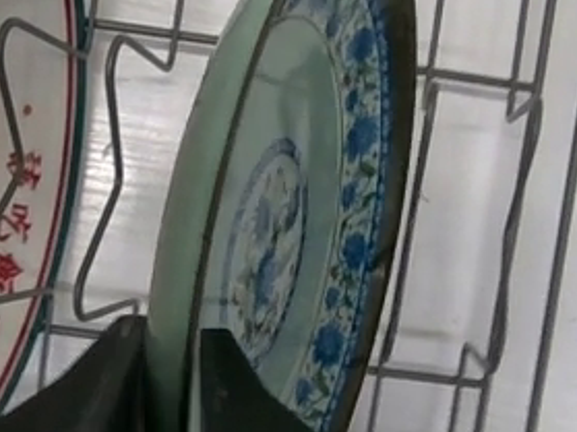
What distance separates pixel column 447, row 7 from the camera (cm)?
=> 32.3 cm
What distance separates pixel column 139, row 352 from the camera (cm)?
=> 12.6 cm
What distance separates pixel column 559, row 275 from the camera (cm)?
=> 33.2 cm
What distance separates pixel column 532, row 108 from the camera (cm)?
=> 32.9 cm
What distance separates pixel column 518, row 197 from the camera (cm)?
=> 32.9 cm
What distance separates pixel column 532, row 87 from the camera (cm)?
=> 32.8 cm
